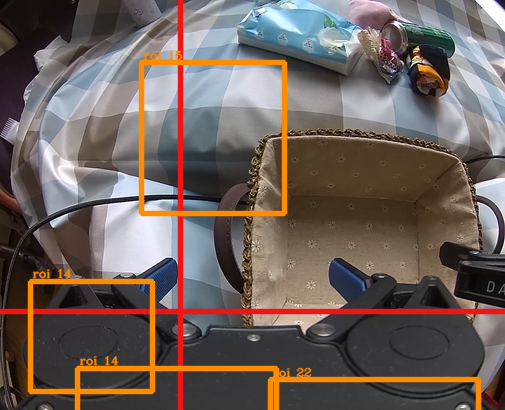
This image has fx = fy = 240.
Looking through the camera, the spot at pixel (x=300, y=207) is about 266mm away.
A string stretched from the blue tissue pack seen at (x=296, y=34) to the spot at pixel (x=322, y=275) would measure 267mm.
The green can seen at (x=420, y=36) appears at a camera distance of 199mm.
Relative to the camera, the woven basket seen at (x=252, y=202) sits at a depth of 183mm.
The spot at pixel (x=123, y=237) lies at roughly 173mm from the camera.
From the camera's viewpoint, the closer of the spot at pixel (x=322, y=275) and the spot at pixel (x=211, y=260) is the spot at pixel (x=211, y=260).
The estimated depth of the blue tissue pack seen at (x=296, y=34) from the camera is 204mm.
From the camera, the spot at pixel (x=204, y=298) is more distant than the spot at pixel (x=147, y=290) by 89mm.
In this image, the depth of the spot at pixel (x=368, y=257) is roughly 241mm.
